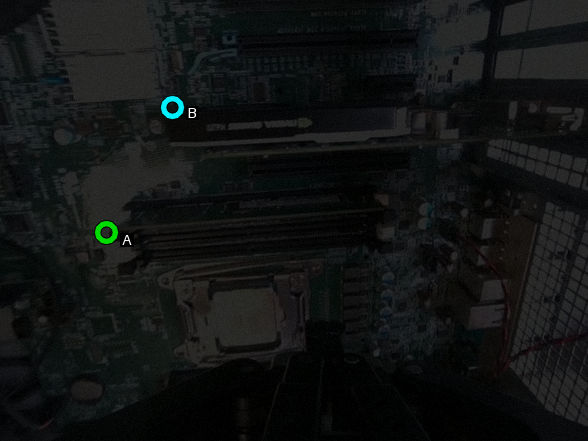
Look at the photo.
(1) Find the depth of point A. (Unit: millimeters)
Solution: About 208 mm.
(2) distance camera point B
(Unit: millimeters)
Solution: About 186 mm.
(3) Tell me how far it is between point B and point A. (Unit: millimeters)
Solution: About 83 mm.
